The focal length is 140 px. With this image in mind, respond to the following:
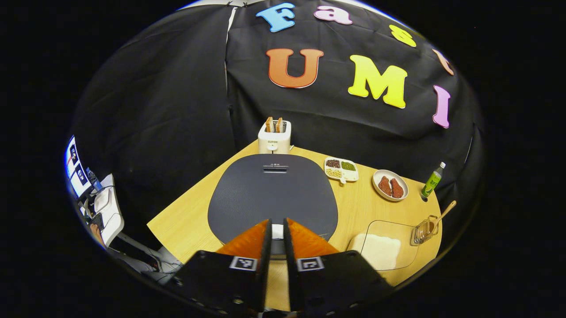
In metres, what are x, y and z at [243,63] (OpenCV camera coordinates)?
(-0.221, -0.649, 0.624)

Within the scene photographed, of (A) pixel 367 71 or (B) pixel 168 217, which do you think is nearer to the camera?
(B) pixel 168 217

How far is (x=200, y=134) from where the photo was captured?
2.389 ft

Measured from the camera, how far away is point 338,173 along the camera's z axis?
522 mm

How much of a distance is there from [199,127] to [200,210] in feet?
1.873

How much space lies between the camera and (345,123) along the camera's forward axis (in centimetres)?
65.8

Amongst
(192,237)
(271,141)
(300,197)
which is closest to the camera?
(300,197)

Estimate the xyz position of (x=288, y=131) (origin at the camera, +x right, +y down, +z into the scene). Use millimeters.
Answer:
(28, -123, 509)

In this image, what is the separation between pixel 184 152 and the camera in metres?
0.682

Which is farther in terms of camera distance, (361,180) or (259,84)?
(259,84)

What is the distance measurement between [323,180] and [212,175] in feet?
1.416

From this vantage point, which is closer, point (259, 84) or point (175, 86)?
point (175, 86)

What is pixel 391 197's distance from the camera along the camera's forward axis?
379mm

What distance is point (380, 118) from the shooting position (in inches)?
22.53

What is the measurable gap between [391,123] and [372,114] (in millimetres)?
127

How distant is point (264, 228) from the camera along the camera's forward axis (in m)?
0.125

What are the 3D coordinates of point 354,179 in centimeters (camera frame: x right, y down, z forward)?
(28.2, 8.4, 48.6)

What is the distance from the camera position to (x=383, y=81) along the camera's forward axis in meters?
0.460

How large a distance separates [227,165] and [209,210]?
40.8 centimetres

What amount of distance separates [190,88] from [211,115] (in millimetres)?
240

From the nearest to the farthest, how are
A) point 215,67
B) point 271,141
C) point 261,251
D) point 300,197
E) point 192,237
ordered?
point 261,251
point 300,197
point 192,237
point 271,141
point 215,67

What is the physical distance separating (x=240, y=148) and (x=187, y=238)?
80.0 centimetres

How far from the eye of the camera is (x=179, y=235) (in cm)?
25.6
